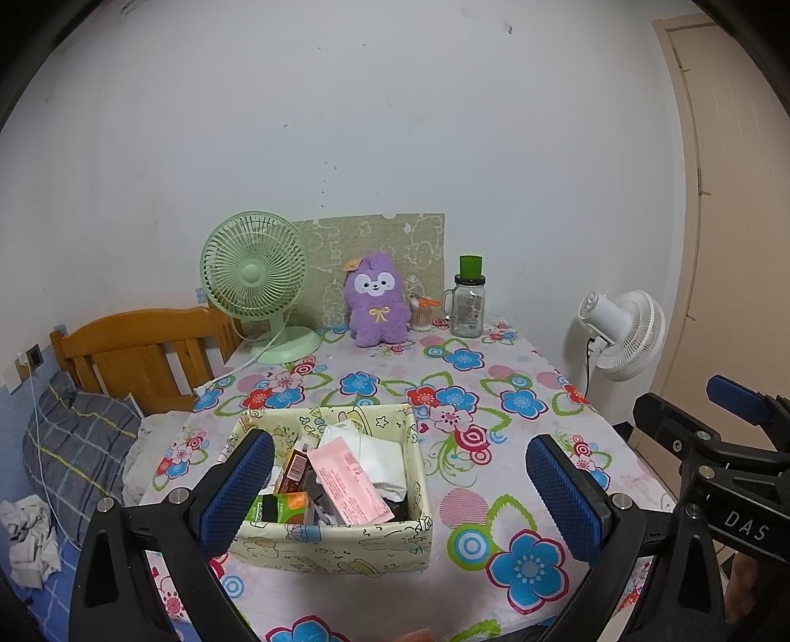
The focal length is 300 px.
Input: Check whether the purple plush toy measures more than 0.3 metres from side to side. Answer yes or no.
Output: No
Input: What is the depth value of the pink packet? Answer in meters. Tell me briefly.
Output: Somewhere near 0.245 metres.
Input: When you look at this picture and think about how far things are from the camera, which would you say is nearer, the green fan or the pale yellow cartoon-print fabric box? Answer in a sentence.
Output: The nearer one is the pale yellow cartoon-print fabric box.
